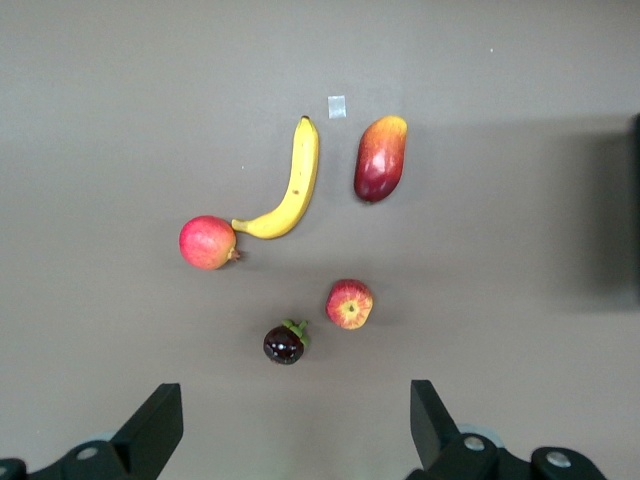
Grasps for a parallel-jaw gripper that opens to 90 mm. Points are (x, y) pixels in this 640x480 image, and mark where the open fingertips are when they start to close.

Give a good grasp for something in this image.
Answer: [[259, 333], [313, 348]]

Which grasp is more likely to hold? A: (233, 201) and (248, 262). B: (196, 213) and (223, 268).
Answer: B

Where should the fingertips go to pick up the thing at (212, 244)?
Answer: [[193, 213], [224, 268]]

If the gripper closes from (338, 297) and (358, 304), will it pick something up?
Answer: No

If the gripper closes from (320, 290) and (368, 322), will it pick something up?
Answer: Yes

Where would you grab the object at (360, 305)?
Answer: [[319, 303], [378, 296]]

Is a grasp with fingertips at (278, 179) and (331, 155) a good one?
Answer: Yes

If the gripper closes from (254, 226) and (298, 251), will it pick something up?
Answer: No

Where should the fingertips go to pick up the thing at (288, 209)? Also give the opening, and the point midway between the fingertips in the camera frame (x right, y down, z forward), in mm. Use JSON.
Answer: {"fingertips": [[282, 182], [316, 206]], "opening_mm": 61, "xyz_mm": [-35, -73, 568]}

